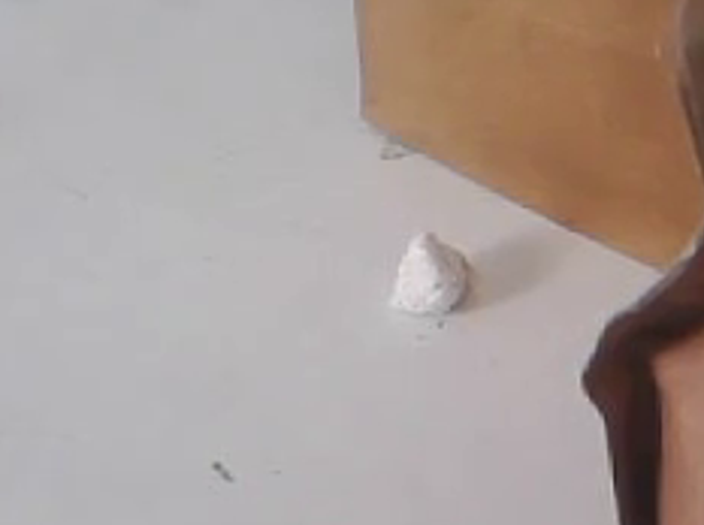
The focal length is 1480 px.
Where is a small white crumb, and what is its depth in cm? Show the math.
Location: (433, 279)
Endpoints: (399, 267), (468, 290)
Size in pixels = √((468 - 399)² + (290 - 267)²) = 73 px
True size ≈ 1.7 cm
Distance from the camera = focal length × true size / size in pixels = 1480 × 1.7 / 73 = 34.5 cm
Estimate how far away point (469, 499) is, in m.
0.31
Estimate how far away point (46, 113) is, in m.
0.45
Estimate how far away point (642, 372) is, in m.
0.17
